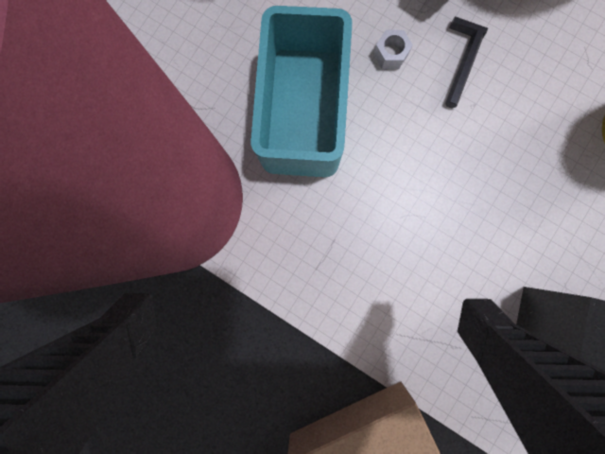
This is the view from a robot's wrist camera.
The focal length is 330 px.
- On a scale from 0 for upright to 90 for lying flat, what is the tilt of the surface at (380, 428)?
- roughly 90 deg
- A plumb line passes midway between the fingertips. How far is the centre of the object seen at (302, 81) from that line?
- roughly 95 mm
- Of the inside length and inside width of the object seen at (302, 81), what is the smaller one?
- roughly 33 mm
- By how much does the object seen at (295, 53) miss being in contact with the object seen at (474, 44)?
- roughly 53 mm
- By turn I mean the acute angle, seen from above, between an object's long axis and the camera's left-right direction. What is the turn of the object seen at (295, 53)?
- roughly 86 deg
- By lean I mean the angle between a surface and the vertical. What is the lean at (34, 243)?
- roughly 0 deg
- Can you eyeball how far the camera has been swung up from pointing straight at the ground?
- roughly 5 deg
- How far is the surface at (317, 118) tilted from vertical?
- roughly 90 deg
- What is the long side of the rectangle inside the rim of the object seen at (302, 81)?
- roughly 62 mm
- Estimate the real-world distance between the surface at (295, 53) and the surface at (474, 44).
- roughly 92 mm
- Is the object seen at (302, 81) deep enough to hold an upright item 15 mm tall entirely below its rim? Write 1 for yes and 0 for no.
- 1
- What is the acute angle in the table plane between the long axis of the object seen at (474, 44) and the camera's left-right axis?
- roughly 68 deg
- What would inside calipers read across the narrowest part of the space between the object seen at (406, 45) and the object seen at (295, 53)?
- roughly 15 mm
